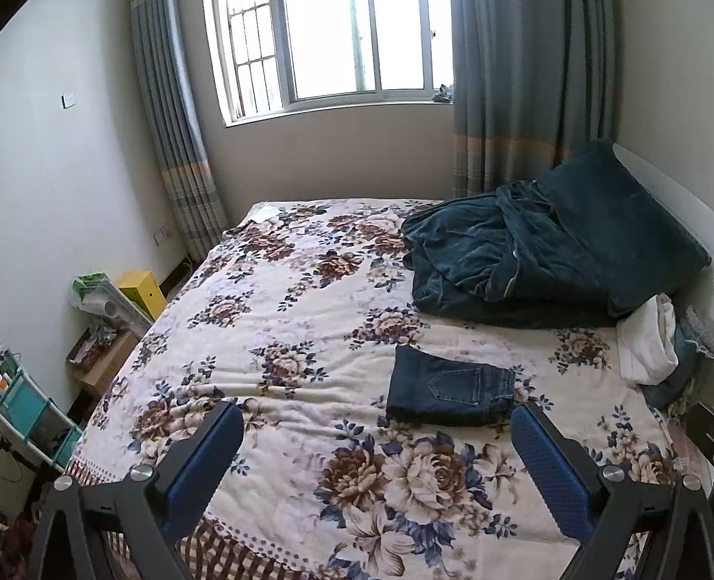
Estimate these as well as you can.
depth of the point at (x=126, y=267)
Give it in feet.
Answer: 6
Now find how far the point at (x=161, y=224) is from the point at (x=485, y=236). Give it in feet.
Answer: 7
Give me the depth of the point at (x=481, y=223). Give it in feet.
Answer: 4
Depth reading at the point at (x=194, y=221) (feet)?
Answer: 7
